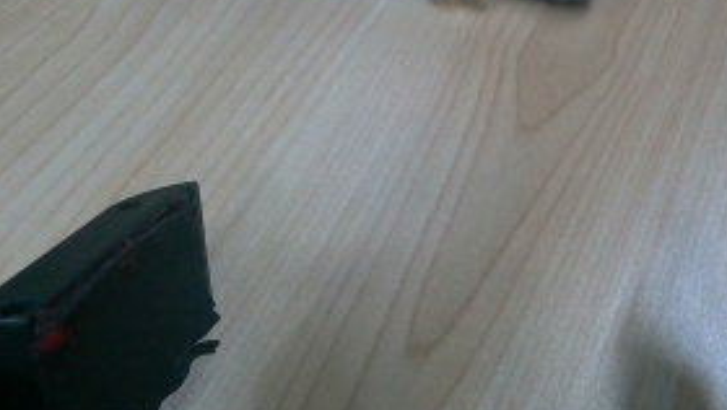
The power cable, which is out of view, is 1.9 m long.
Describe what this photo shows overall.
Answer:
The photo looks down at a pale surface with a wood grain pattern. A dark, angular piece with a small red patch and a ragged edge sticks in from the lower left, probably part of the gripper. Something blurry is just visible at the top edge, and there is a soft shadow in the lower right.
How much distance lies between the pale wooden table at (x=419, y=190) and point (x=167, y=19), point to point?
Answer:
Roughly 9.3 centimetres.
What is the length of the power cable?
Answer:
The power cable is 1.9 m long.
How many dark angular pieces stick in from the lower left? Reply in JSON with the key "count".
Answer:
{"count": 1}
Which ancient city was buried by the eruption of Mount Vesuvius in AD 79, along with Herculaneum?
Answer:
Pompeii
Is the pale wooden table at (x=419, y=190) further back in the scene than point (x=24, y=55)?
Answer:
No.
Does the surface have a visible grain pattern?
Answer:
Yes, grain lines run across the surface.
